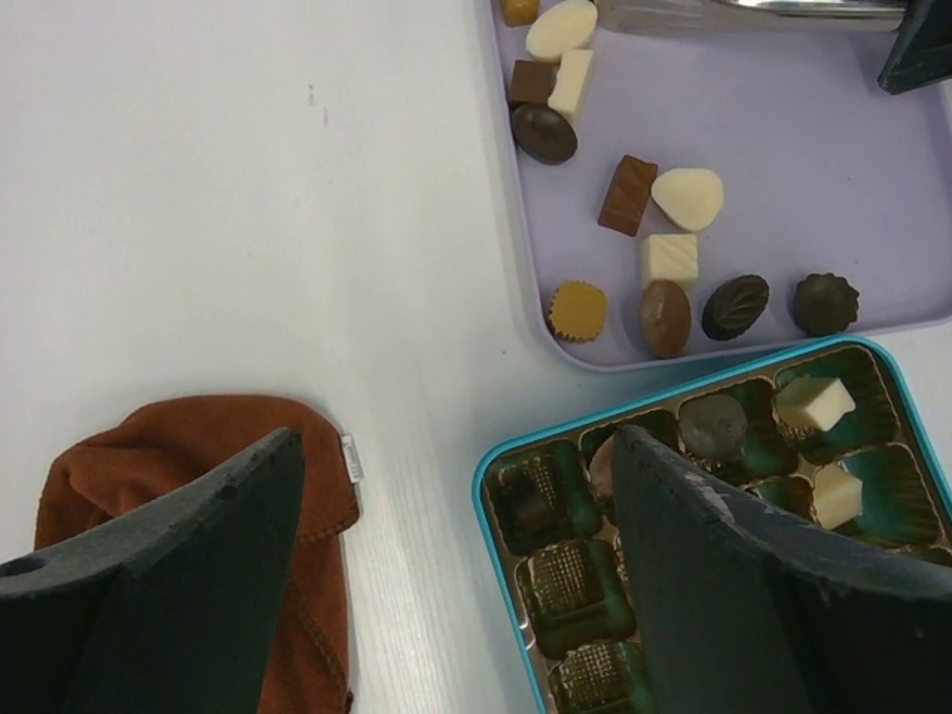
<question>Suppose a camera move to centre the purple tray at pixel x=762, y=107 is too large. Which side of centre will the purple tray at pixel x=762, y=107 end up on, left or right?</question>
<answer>left</answer>
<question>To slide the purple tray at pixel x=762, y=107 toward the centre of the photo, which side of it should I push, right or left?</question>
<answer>right</answer>
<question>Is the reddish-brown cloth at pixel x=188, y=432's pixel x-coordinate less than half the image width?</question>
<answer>yes</answer>
